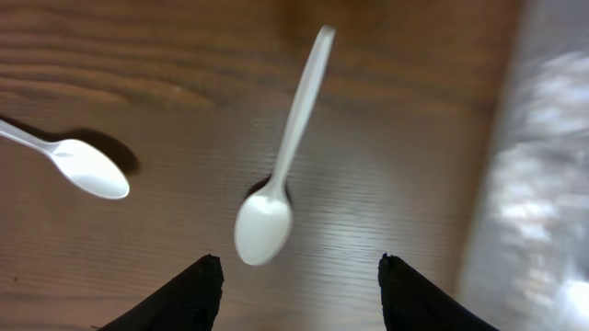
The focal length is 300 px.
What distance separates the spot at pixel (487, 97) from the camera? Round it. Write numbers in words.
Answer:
Eighteen centimetres.
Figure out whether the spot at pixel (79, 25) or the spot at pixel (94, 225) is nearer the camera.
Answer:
The spot at pixel (79, 25).
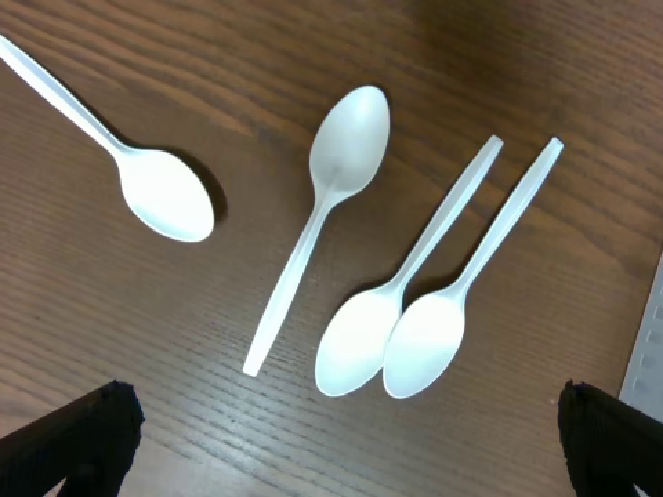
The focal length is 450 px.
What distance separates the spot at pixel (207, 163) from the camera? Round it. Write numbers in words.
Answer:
Twenty-five centimetres.
